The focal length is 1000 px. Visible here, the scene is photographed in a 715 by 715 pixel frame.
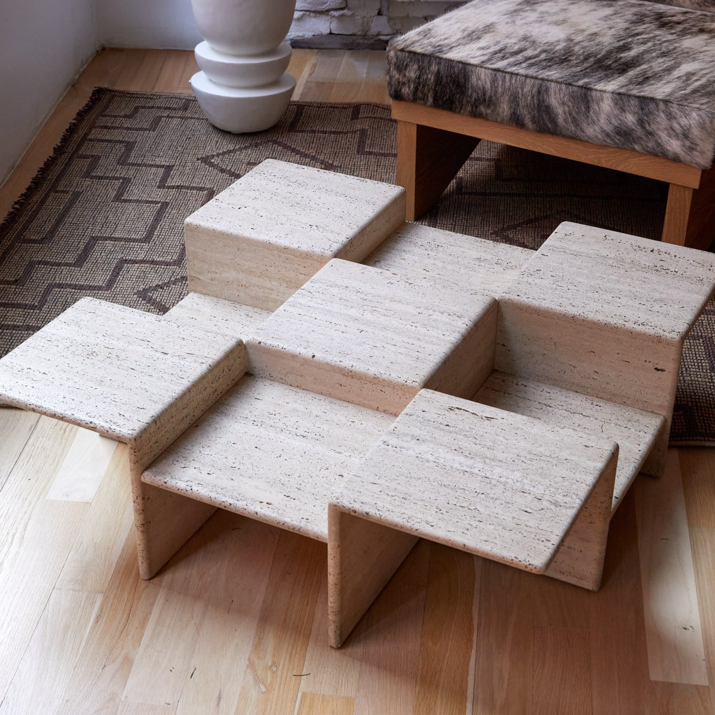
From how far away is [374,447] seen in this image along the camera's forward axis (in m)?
1.14

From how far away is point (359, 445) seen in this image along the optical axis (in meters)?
1.27

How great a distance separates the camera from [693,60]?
184cm

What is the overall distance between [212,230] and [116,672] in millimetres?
687

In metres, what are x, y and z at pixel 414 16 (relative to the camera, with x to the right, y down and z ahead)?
(0.17, -1.01, 2.94)

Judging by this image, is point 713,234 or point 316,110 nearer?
point 713,234

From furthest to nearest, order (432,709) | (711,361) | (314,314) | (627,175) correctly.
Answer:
(627,175) → (711,361) → (314,314) → (432,709)

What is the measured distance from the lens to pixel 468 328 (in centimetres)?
137

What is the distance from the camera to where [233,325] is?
1.57m

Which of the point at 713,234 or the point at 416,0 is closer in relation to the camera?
the point at 713,234

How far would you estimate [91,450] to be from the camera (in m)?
1.54

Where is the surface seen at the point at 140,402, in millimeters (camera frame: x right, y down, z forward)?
(-271, 56, 1244)

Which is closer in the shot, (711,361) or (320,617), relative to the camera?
(320,617)

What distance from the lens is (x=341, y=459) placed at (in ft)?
4.12

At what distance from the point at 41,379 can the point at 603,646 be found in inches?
30.5

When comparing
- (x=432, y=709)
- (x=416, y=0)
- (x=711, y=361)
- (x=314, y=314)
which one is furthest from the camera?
(x=416, y=0)

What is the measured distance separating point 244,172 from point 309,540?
117 cm

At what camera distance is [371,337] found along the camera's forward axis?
135 centimetres

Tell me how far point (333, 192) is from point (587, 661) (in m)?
0.86

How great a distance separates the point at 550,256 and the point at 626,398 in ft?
0.80

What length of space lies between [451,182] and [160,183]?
66 cm

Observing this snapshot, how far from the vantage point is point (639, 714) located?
3.74 ft

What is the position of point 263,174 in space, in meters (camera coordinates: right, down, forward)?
(-0.16, -0.32, 1.73)
